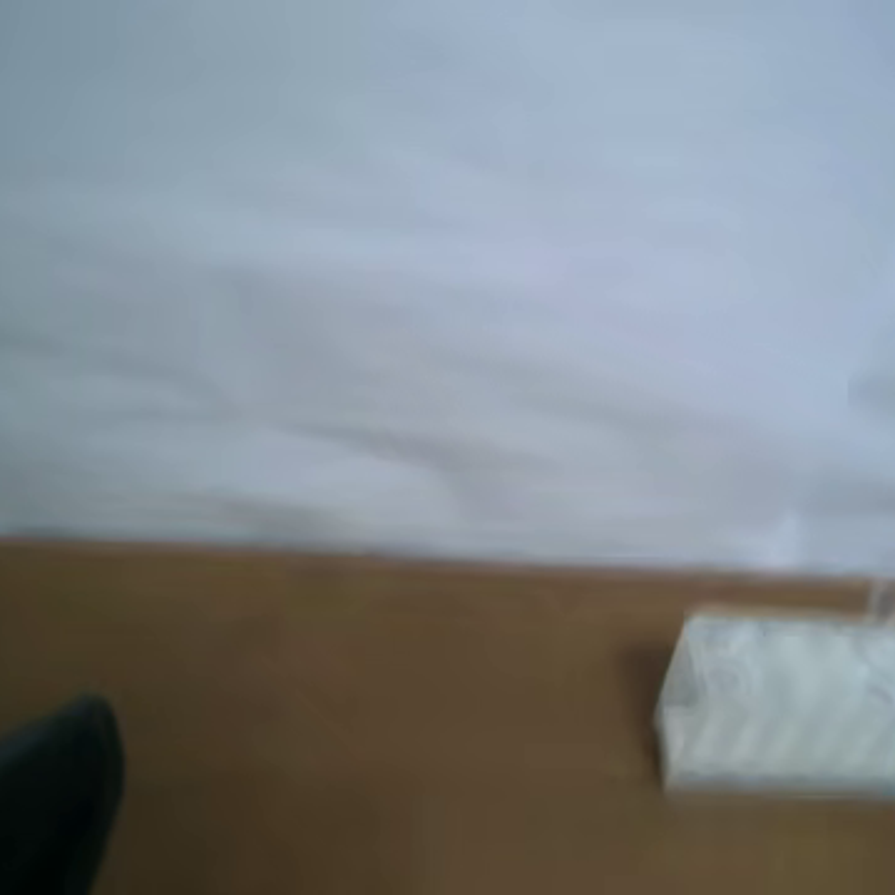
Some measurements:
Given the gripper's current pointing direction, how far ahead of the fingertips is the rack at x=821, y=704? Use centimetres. 25.2 cm.
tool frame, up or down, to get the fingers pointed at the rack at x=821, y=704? Down.
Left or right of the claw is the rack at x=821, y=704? Right.
